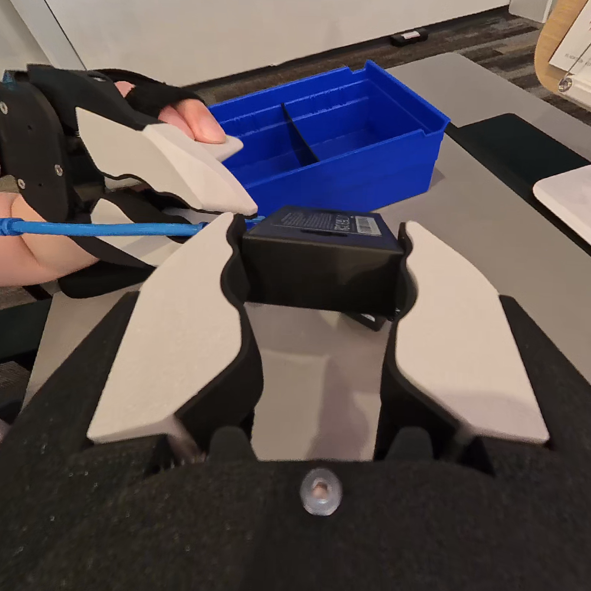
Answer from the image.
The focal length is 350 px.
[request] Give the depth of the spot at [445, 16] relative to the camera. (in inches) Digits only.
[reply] 97.7
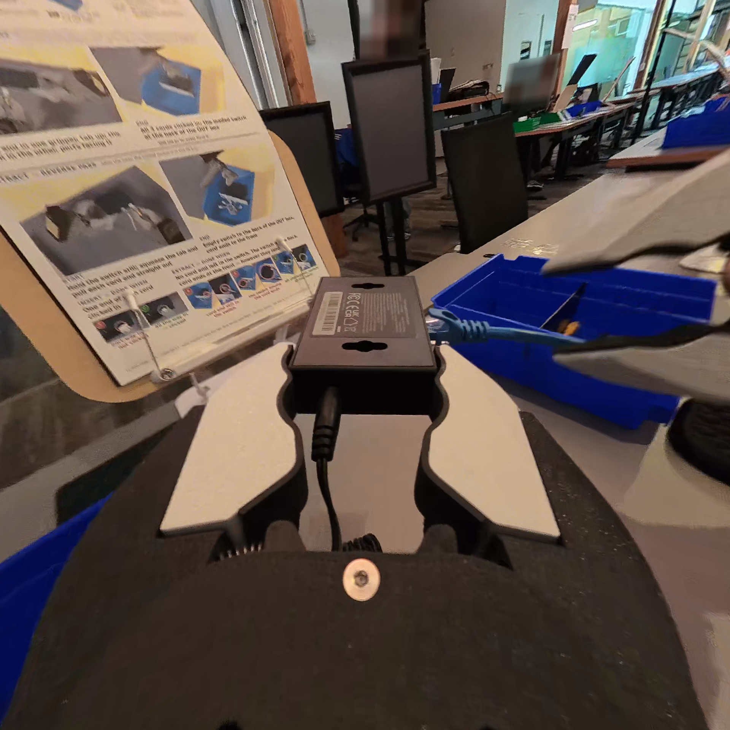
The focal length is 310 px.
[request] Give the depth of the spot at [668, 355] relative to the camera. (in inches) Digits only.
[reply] 4.0
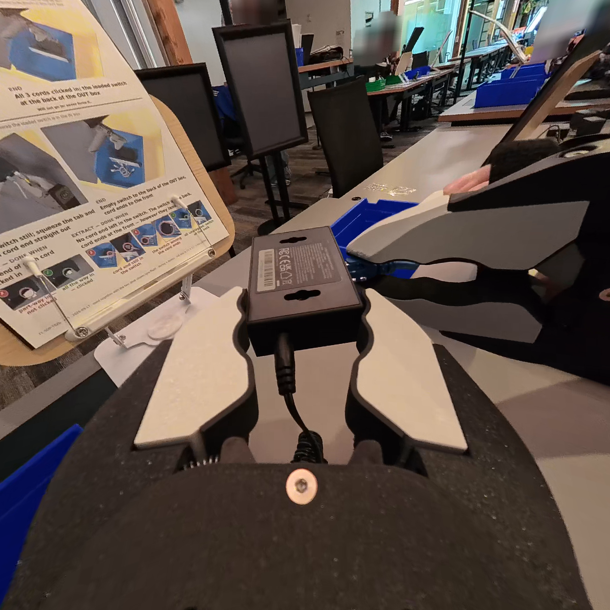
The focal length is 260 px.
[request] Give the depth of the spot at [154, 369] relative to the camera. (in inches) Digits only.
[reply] 3.1
